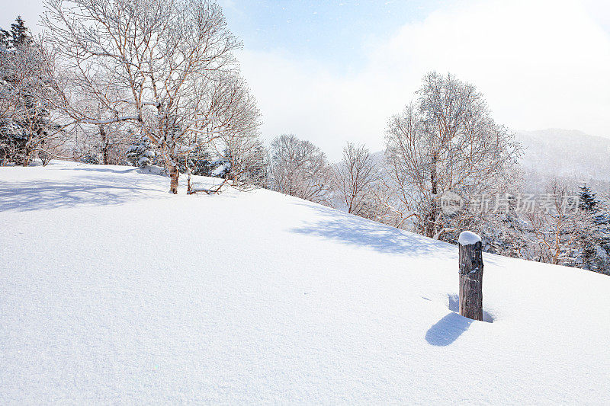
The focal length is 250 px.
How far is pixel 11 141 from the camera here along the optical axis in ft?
52.5

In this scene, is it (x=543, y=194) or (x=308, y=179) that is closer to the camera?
(x=543, y=194)

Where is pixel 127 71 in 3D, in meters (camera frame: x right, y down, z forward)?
(-5.26, -3.92, 7.55)

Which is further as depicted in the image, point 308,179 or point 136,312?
point 308,179

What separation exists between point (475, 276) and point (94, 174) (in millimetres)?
13295

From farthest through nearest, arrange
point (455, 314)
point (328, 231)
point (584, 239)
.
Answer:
1. point (584, 239)
2. point (328, 231)
3. point (455, 314)

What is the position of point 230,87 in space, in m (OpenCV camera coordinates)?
(-2.64, -4.09, 9.02)

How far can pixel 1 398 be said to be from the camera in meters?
1.44

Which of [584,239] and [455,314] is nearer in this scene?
[455,314]

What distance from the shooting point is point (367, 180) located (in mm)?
19562

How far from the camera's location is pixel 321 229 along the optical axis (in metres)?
5.86

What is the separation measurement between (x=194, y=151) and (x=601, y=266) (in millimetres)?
25946

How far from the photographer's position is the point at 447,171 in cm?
1076

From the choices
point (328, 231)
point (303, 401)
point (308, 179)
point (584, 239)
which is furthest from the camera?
point (308, 179)

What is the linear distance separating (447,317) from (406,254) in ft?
7.12

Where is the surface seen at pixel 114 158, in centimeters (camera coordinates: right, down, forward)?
(-2206, -522, 2948)

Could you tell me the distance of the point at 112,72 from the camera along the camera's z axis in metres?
7.43

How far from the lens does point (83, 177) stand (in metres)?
9.10

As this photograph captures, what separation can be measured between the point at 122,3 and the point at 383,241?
9.40 m

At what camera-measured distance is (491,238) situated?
12.9 m

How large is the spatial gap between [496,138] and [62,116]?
15849 millimetres

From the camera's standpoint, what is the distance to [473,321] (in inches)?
104

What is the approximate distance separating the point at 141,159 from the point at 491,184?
75.1 feet
